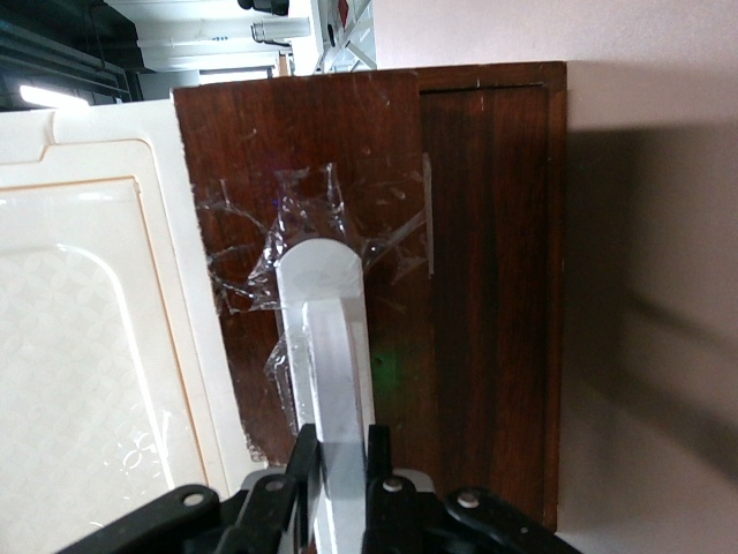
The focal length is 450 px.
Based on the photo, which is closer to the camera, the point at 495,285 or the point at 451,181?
the point at 451,181

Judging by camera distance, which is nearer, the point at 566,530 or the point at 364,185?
the point at 364,185

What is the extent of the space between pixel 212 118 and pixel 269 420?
4.47 inches

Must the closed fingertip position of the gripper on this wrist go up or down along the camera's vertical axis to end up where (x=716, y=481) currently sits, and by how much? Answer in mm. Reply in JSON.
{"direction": "down", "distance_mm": 38}

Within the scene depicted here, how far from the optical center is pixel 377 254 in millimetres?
162

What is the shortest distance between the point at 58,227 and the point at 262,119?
16.7 centimetres

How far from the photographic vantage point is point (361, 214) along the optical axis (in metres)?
0.156

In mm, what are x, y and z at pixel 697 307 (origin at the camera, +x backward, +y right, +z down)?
(-199, 146, 11)

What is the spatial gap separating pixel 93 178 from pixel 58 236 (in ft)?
0.124

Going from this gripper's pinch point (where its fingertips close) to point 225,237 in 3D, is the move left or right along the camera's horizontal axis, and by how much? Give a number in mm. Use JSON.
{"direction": "left", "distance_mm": 38}

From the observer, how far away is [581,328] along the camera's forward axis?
0.286 meters

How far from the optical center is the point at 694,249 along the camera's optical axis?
0.643 feet

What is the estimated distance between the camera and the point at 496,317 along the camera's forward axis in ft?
0.956

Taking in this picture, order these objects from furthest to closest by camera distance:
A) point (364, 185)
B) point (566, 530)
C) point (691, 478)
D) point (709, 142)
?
1. point (566, 530)
2. point (691, 478)
3. point (709, 142)
4. point (364, 185)

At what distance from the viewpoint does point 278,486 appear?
0.113m

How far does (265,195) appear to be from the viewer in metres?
0.150

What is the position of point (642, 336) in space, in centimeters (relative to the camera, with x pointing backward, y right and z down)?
(-23.5, 14.3, 2.8)

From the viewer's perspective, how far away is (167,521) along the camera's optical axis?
0.319ft

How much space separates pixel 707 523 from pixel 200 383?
28.0 cm

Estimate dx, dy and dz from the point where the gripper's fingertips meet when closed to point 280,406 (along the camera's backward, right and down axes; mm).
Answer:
(-13, -24, -4)

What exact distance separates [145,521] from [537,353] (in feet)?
0.871

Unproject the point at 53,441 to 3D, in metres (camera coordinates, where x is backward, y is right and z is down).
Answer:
(-0.271, -0.195, 0.096)

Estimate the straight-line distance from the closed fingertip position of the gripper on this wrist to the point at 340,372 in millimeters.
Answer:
34

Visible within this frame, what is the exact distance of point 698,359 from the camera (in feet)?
0.666

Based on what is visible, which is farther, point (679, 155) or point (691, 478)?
point (691, 478)

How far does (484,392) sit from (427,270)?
0.170 metres

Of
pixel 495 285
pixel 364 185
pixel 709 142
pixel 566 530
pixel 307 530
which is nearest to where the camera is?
pixel 307 530
